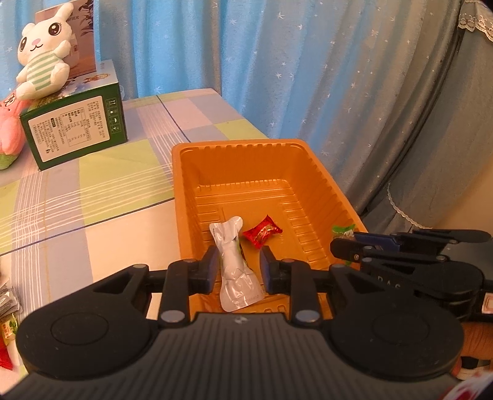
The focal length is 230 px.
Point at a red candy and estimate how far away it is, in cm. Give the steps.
Position in the image: (257, 235)
Edges: (250, 241), (275, 223)
Apparent size = √((275 - 250)² + (241 - 223)²) = 31 px
Actual size ≈ 4.1 cm
Distance from the camera = focal length · actual size / apparent size = 230 · 4.1 / 31 = 30.4 cm
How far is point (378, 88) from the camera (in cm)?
76.6
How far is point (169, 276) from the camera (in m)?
0.08
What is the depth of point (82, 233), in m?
0.27
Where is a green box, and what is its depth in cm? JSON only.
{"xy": [77, 121], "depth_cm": 32.3}
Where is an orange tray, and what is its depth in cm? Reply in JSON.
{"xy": [250, 179], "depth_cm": 37.7}
